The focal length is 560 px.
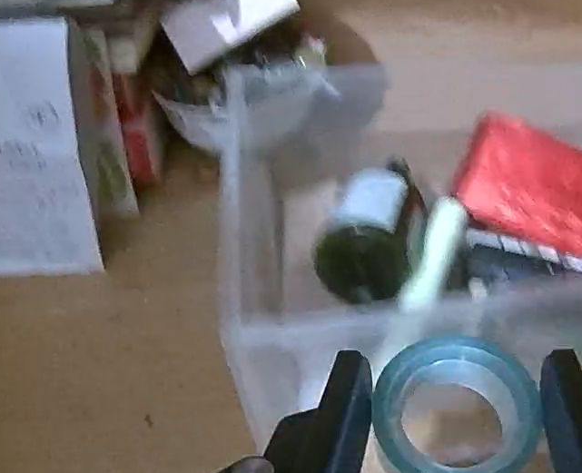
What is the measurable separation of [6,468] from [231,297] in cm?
14.1

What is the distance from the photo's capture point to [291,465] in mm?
86

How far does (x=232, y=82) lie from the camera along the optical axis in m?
0.26

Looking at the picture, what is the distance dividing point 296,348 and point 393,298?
86 millimetres

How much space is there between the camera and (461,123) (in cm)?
29.3

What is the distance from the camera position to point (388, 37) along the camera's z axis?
1.256ft

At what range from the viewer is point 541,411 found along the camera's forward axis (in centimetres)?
10.8

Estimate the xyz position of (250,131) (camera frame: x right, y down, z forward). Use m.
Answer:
(-0.022, -0.054, 0.288)

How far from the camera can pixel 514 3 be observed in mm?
369

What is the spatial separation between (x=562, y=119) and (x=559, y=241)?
3.48 inches

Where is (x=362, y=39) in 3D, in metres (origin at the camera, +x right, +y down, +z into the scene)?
(0.046, -0.140, 0.382)

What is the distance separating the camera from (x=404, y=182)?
0.25m

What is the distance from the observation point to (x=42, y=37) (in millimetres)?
207

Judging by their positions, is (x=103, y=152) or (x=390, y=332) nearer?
(x=390, y=332)

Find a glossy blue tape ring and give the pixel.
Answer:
(457, 411)

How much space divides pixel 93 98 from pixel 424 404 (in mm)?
217

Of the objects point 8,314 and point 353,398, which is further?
point 8,314

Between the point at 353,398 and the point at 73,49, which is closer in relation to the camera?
the point at 353,398
